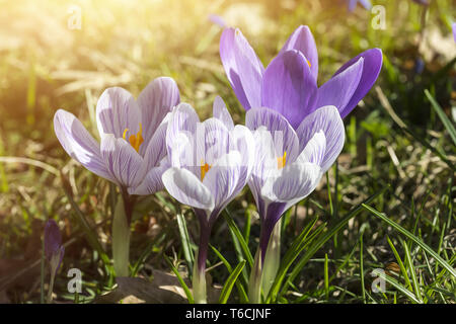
Prompt: The striped crocus petal at [156, 105] is less than 20 cm from camera, true?
Response: No.

Prompt: Tell me the distance from the viewpoint to the crocus flower at [207, 170].
Response: 37.9 cm.

Prompt: Estimate the true distance between the purple veined petal at [241, 68] and the blurred purple flower in background at [295, 76].
Response: 3.2 cm.

Prompt: In this picture, how far from the camera is the purple veined petal at [241, 68]?
Response: 40.5 cm.

Prompt: From the viewpoint of this shot, is the crocus bud under 72 cm away?
Response: Yes.

